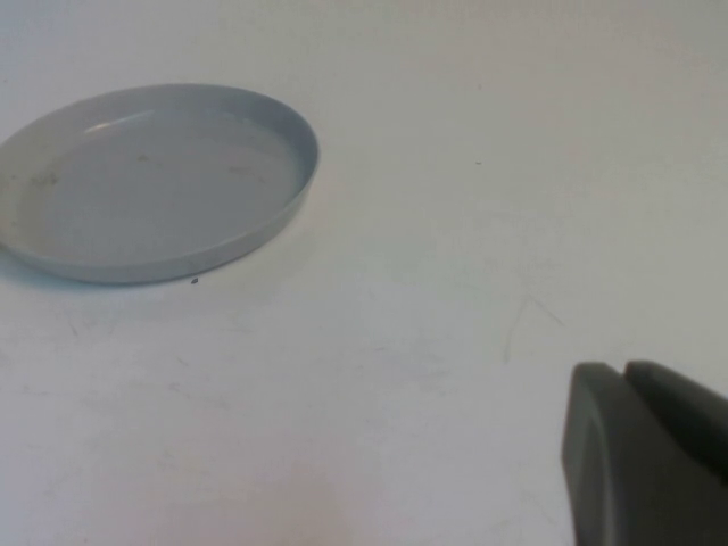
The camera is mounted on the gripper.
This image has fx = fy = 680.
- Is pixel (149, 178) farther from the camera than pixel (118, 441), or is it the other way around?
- Pixel (149, 178)
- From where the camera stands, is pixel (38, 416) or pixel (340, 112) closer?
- Pixel (38, 416)
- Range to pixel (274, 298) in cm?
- Approx. 33.0 centimeters
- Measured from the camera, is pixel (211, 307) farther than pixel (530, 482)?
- Yes
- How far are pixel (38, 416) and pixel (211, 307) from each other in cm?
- Approx. 8.7 centimeters
